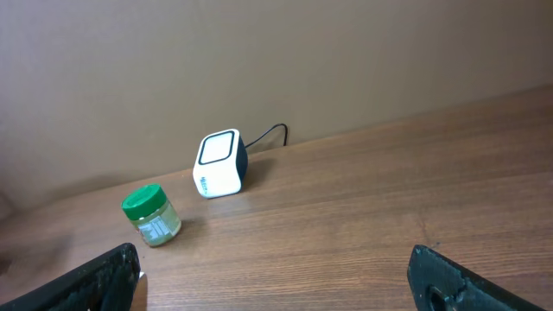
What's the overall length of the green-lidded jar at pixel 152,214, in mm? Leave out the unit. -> 96
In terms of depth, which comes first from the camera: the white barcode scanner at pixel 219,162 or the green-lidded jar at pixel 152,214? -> green-lidded jar
